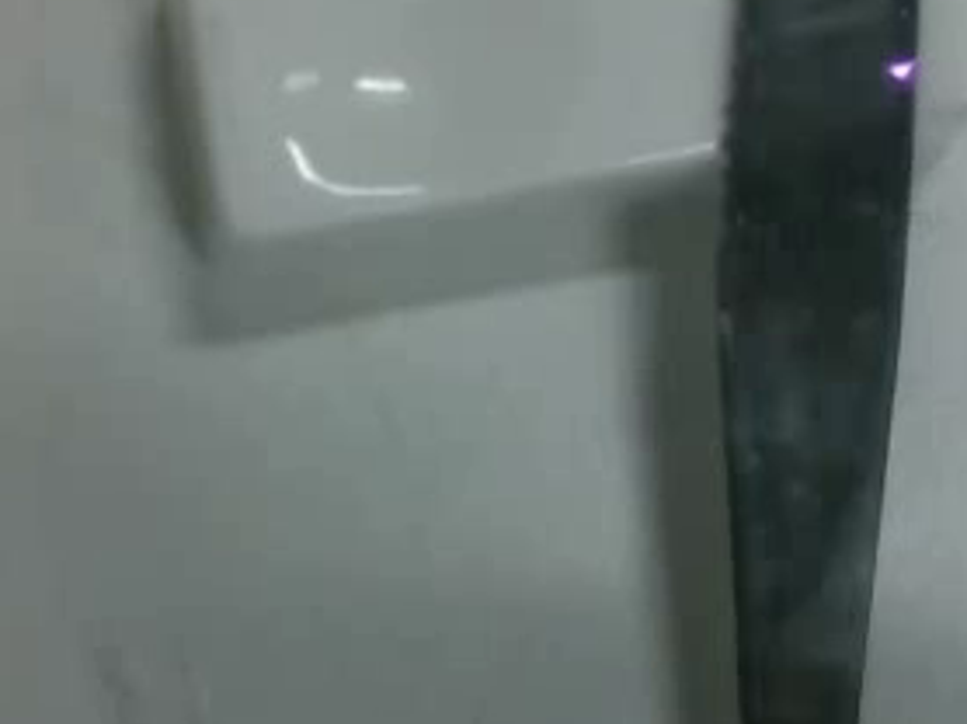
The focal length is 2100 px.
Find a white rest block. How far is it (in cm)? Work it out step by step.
Pixel: (450, 74)
Endpoints: (184, 116), (729, 43)
Size in the image = √((729 − 184)² + (116 − 43)²) = 550 px
True size ≈ 4.9 cm
Distance from the camera = focal length × true size ÷ size in the image = 2100 × 4.9 ÷ 550 = 18.7 cm
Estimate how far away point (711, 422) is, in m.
0.20
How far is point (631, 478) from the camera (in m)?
0.20
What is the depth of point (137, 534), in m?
0.20
